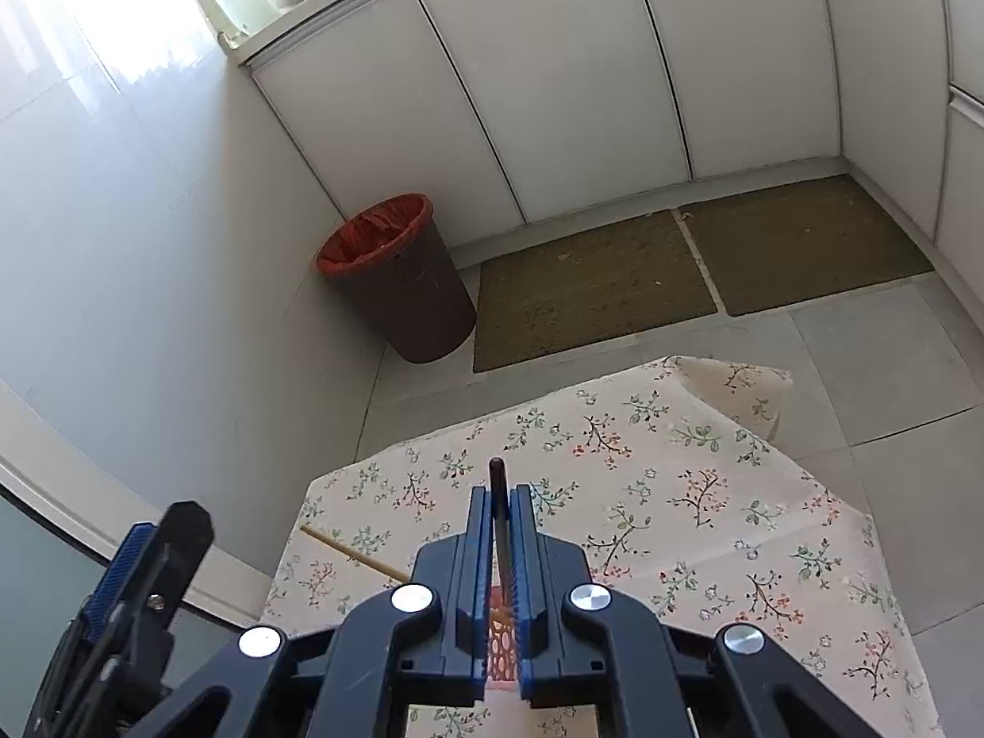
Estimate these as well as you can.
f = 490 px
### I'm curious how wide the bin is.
22.4 cm.

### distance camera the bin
85.2 cm.

